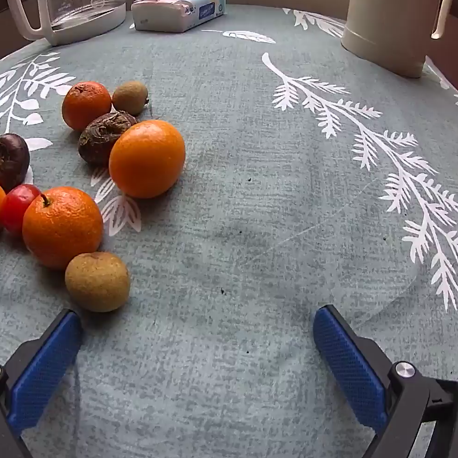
The orange located at (146, 160) measures 4.2 cm across.
Between the brownish fruit located at (97, 141) and the red tomato located at (19, 196), the nearer to the camera turns out to be the red tomato.
The camera is separated from the orange located at (146, 160) by 13.2 cm.
